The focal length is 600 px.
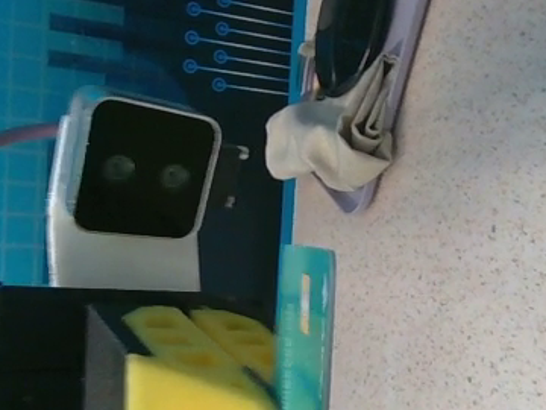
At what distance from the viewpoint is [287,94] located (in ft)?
2.769

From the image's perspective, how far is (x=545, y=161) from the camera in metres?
0.346

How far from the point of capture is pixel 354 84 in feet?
1.830

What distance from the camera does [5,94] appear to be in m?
0.743

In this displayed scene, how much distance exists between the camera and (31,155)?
750 millimetres

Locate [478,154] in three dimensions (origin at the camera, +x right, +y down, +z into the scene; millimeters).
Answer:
(143, -35, 408)

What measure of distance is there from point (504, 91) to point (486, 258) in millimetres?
111

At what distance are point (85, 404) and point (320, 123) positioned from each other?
1.454ft

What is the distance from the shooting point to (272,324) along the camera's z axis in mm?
178

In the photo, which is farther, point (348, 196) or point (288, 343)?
point (348, 196)

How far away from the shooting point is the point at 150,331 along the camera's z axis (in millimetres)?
150

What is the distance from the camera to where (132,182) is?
19.2 cm

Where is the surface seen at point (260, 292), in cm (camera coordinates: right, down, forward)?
(-1.7, 12.3, 83.5)

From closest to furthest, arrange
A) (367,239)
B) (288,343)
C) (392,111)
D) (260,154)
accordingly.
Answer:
(288,343), (392,111), (367,239), (260,154)

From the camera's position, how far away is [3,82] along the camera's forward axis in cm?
74.2

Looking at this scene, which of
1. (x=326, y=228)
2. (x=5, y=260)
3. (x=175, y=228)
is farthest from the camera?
(x=5, y=260)

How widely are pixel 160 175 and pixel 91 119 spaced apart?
0.088 ft

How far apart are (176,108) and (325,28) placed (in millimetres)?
489

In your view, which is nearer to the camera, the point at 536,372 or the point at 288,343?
the point at 288,343

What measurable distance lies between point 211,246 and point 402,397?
0.405 m

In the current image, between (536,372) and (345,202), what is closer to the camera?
(536,372)

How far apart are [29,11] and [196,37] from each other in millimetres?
199

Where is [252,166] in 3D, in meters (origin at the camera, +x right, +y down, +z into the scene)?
(-0.027, -0.052, 0.830)
